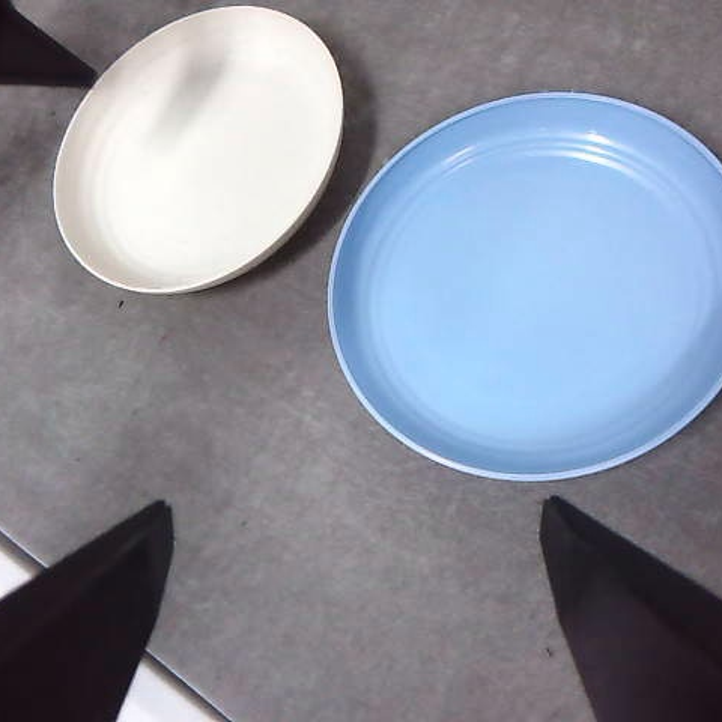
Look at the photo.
distance, fingertips to the blue plate @ (543, 282): 0.25 meters
the white plate @ (202, 143) lateral side relative to the gripper: Left
fingertip plane to the white plate @ (202, 143): 0.36 meters
required vertical end effector shift to the white plate @ (202, 143), wrist frame: 0.04 meters up
